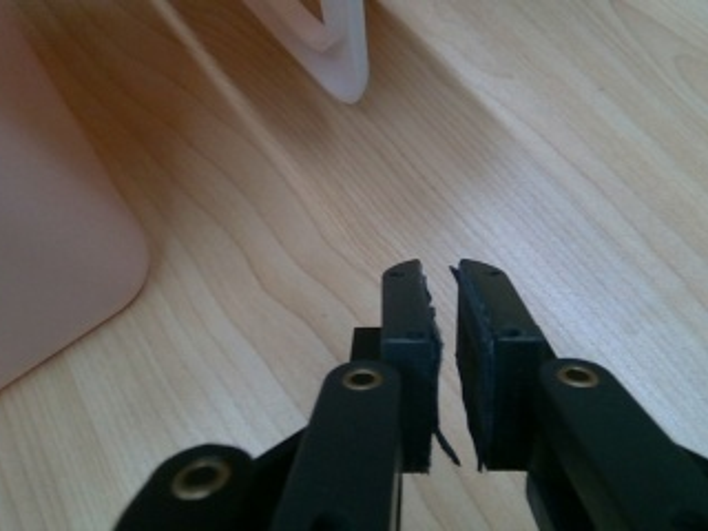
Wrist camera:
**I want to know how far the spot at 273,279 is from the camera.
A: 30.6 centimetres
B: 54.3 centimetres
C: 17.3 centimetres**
C

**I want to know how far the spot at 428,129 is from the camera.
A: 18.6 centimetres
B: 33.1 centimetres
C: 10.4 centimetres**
A

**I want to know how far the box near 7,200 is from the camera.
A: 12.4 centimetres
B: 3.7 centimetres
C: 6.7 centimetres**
A

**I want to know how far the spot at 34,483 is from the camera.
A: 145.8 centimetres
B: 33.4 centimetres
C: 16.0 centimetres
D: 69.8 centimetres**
C

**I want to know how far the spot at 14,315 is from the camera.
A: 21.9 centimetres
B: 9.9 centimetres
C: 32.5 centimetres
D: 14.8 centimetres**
D

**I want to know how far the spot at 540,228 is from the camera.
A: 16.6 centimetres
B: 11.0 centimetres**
A

